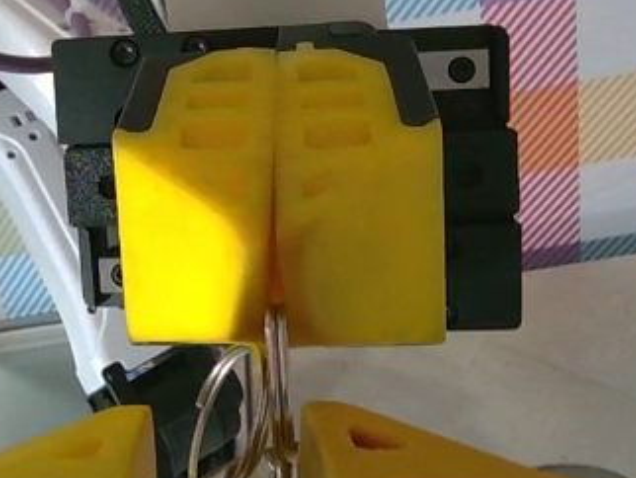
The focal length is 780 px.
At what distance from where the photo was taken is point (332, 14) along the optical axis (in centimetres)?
17.6

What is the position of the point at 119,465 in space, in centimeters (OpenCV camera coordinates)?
(-1.9, 2.2, 7.5)

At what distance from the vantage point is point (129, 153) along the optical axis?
0.373 ft

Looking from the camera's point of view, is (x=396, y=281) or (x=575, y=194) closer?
(x=396, y=281)

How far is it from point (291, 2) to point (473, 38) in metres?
0.042

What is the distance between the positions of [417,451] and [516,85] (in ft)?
2.365

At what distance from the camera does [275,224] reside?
100 millimetres

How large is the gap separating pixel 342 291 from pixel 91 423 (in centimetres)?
3.5

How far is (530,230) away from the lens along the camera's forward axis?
2.738 ft

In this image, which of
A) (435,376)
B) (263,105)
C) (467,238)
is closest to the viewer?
(263,105)

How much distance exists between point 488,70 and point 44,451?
0.441ft

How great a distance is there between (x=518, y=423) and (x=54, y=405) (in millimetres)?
386

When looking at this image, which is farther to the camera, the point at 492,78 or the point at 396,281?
the point at 492,78

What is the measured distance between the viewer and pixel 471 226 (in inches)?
6.85

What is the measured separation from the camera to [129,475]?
7.5 cm

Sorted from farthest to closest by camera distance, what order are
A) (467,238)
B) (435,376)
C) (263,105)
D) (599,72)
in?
(599,72) > (435,376) > (467,238) > (263,105)

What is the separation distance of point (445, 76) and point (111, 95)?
75mm

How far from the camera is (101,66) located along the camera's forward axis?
0.165 meters

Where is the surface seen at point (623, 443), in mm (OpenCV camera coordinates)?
(207, 139, 583)

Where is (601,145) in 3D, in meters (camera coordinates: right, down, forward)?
(0.276, -0.094, 0.798)

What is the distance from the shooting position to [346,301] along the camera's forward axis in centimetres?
10.2

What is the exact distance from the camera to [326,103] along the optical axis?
12.8cm
